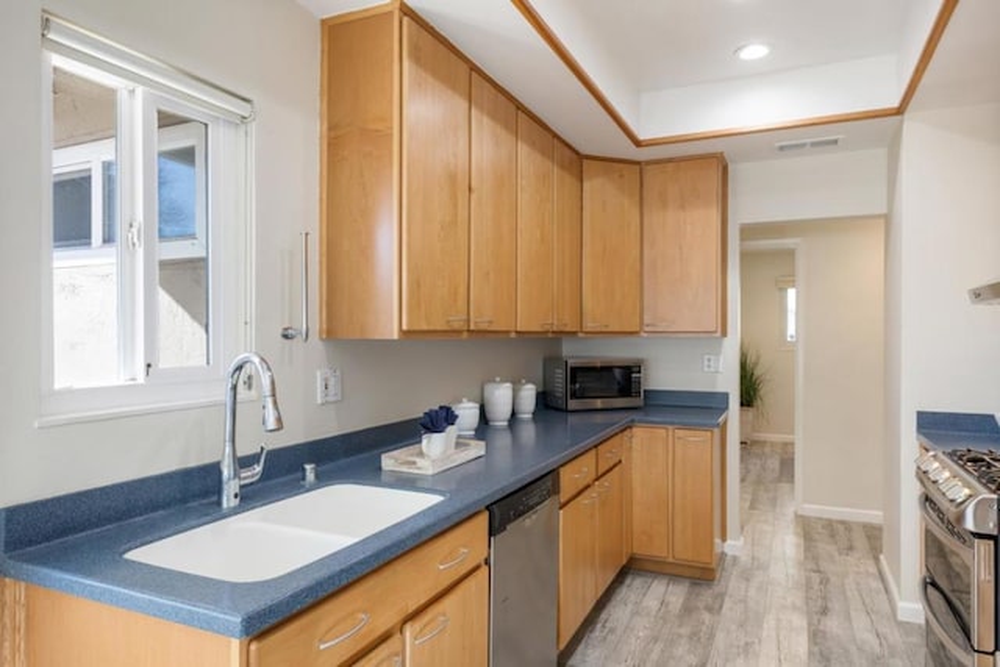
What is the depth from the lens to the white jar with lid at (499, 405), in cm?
310.2
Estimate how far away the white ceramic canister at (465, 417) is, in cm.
280.9
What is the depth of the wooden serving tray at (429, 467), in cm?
206.8
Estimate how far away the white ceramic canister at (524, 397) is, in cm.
332.8
